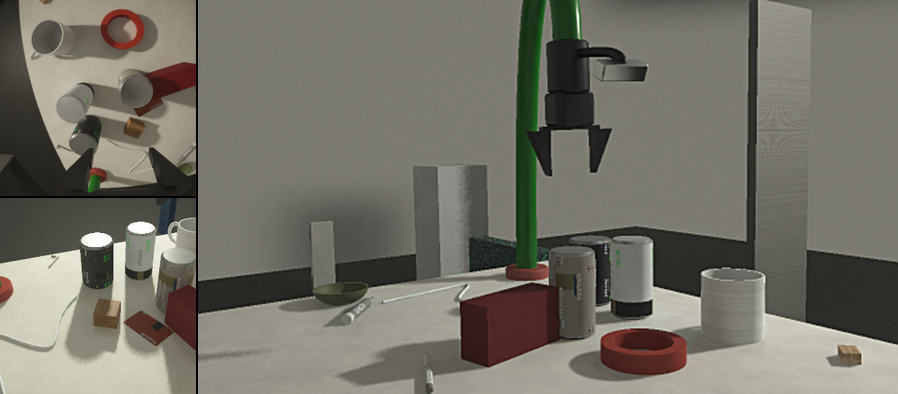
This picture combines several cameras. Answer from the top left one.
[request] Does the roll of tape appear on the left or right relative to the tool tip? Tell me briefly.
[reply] Right for the roll of tape.
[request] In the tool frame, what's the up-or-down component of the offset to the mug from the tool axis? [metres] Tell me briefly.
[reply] Looks like 0.181 metres up.
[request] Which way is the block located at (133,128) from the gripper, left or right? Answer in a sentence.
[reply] I'm going with right.
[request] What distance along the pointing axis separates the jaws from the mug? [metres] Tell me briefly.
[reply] 0.224 metres from the fingertips.
